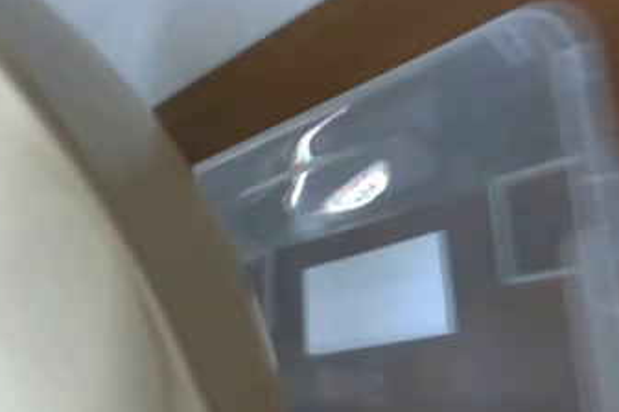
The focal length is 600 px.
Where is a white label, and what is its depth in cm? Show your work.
Location: (378, 297)
Edges: (368, 252), (384, 343)
Size in the image = √((384 − 368)² + (343 − 252)²) = 92 px
Real size ≈ 7.0 cm
Distance from the camera = focal length × real size ÷ size in the image = 600 × 7.0 ÷ 92 = 45.7 cm
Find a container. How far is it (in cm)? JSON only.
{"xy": [422, 206], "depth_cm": 43.1}
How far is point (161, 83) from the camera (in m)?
0.731
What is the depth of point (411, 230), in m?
0.434
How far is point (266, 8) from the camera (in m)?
0.603
